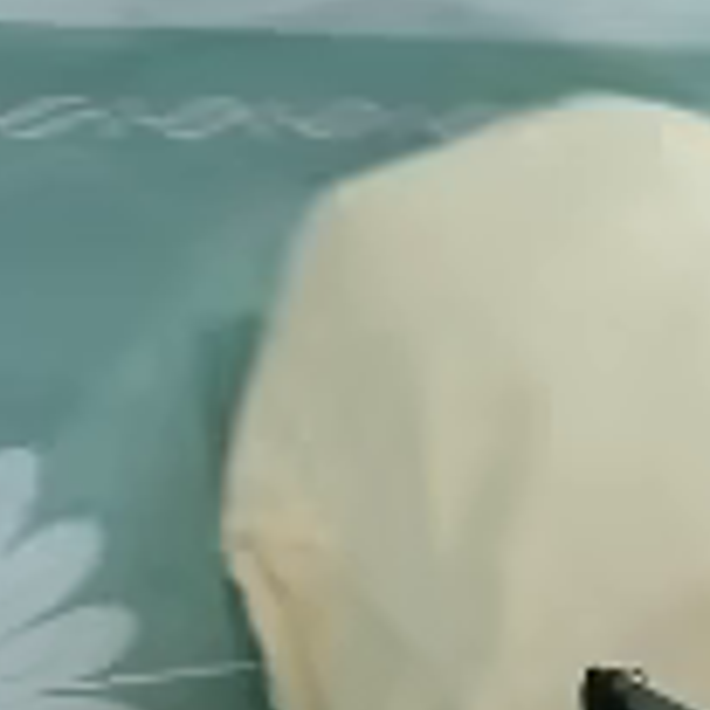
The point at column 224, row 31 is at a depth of 352 mm.
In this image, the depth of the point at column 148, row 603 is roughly 328 mm.
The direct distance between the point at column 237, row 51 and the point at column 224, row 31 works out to 5 mm.
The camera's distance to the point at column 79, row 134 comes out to 332 mm.
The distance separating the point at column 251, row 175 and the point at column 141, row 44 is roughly 35 mm.
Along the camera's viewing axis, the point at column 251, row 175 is 352 mm out.
